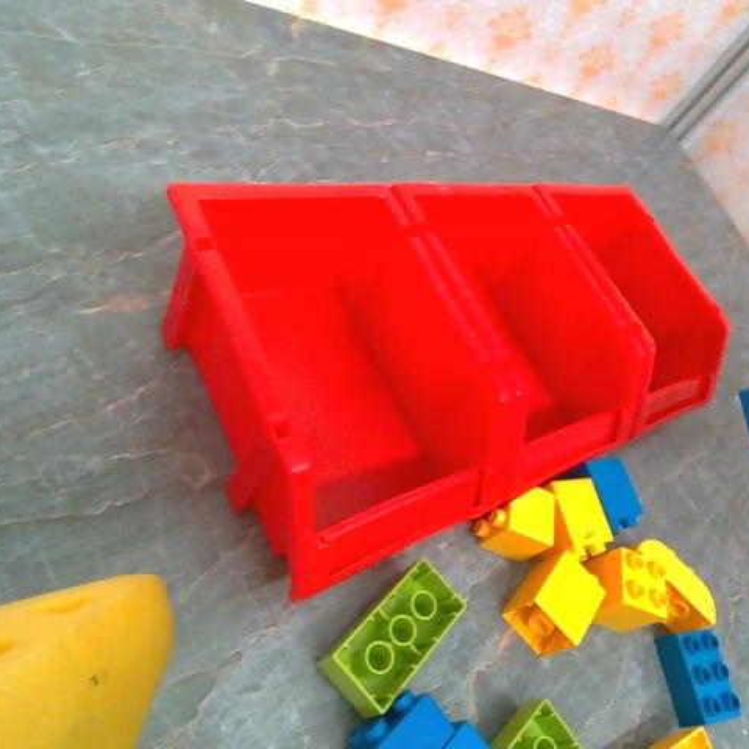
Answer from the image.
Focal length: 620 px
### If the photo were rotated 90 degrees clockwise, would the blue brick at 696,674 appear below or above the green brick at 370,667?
below

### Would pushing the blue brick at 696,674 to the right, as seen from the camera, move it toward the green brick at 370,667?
no

